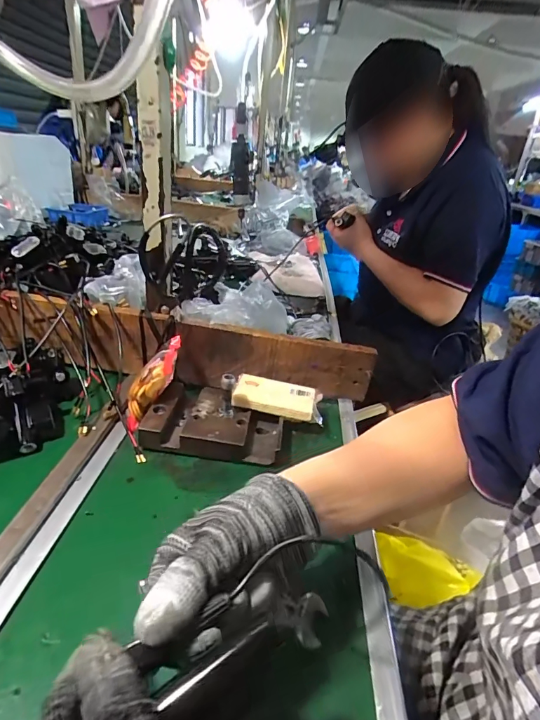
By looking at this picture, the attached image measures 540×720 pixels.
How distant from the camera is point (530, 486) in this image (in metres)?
0.234

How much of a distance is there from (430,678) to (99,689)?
0.931 ft

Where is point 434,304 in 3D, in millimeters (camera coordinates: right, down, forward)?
(312, -105, 787)

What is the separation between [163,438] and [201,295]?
18.4 centimetres

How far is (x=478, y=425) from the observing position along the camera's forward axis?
0.285 m

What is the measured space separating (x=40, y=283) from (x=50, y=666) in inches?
17.63

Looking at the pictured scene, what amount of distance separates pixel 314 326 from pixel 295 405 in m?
0.283

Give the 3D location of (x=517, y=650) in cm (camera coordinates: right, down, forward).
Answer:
(9.5, 11.2, 16.0)

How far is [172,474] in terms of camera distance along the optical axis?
41.9cm

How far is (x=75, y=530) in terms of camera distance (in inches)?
13.82

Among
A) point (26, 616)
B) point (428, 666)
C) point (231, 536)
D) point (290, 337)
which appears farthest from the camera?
point (290, 337)

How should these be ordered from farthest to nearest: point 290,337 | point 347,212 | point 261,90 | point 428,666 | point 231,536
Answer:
1. point 261,90
2. point 347,212
3. point 290,337
4. point 428,666
5. point 231,536

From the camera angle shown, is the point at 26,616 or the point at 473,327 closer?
the point at 26,616

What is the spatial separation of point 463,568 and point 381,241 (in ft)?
2.093

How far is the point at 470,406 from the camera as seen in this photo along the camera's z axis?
30.5cm

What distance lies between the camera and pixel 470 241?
745mm

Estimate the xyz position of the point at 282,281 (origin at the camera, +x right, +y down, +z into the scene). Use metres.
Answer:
(0.030, -0.192, 1.020)

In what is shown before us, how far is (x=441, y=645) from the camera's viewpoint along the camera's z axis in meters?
0.347

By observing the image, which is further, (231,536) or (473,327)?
(473,327)

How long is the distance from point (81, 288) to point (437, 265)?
61.4 cm

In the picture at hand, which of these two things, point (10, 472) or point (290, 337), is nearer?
point (10, 472)

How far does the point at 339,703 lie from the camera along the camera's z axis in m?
0.256

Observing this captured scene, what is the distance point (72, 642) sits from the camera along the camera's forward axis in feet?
0.900
